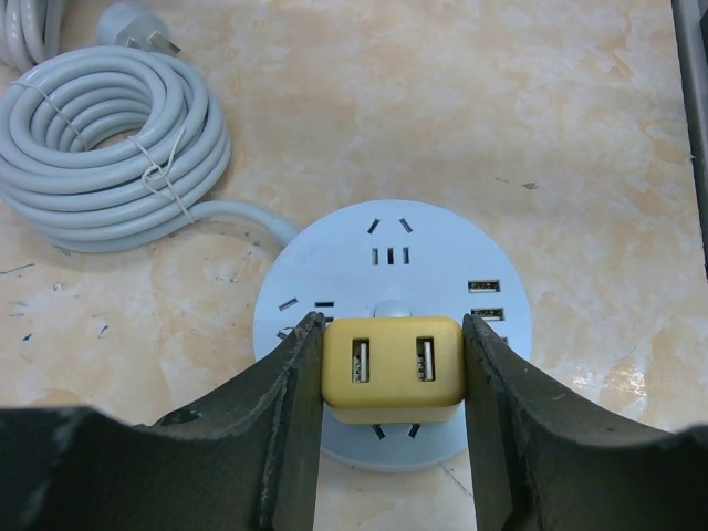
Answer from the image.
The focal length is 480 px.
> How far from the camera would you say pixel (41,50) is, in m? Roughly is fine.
Around 0.28 m.
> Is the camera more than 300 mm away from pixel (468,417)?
No.
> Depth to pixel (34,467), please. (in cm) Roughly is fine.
Around 3 cm.
